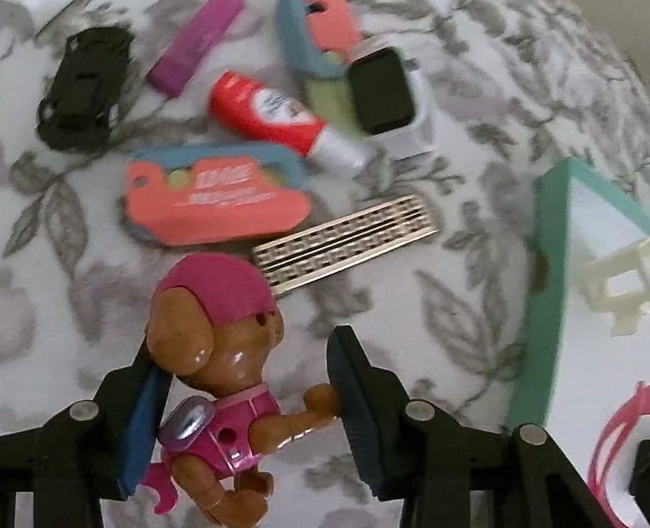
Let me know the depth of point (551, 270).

18.5 cm.

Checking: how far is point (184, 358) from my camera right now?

9.3 cm.

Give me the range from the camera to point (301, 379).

15.7 cm.

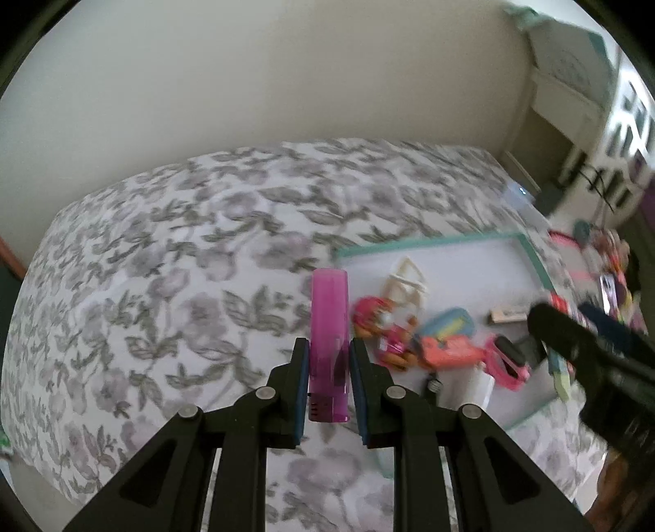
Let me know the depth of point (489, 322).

24.1 cm.

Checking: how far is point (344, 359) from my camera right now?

11.6 cm.

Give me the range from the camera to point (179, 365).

22.9 cm.

